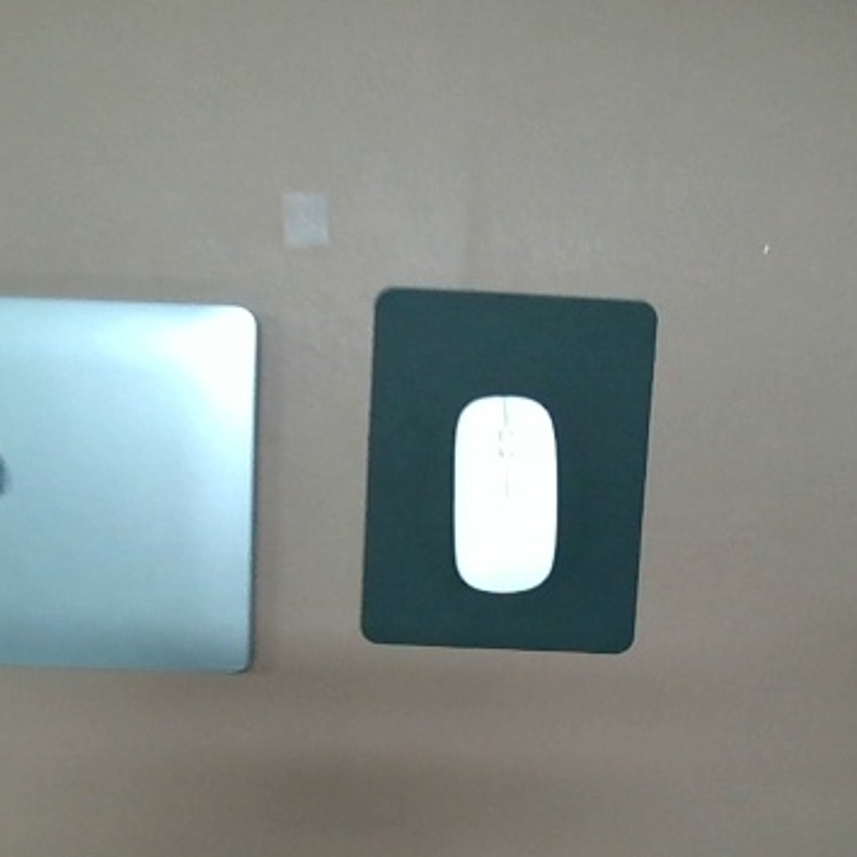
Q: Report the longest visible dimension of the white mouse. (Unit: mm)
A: 113 millimetres
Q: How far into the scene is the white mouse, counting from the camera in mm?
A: 539 millimetres
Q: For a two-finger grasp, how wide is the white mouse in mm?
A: 57 millimetres
